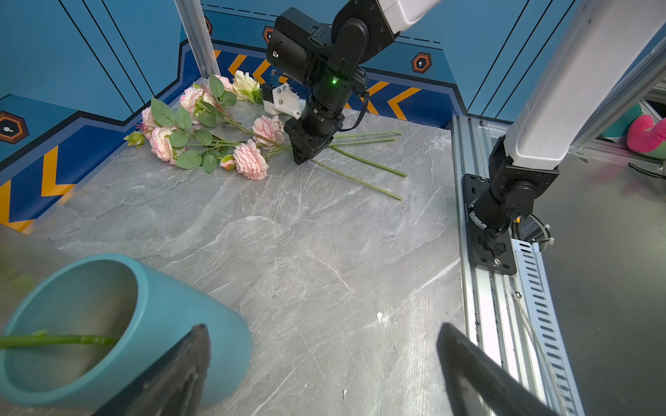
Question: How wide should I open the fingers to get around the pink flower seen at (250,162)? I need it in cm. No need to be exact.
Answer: Approximately 5cm.

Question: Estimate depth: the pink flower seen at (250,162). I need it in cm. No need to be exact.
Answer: Approximately 44cm.

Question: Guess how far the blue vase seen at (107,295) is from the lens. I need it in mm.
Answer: Approximately 162mm.

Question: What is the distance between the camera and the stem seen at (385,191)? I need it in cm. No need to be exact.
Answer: Approximately 47cm.

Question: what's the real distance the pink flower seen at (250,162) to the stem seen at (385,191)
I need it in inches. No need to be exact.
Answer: Approximately 10in.

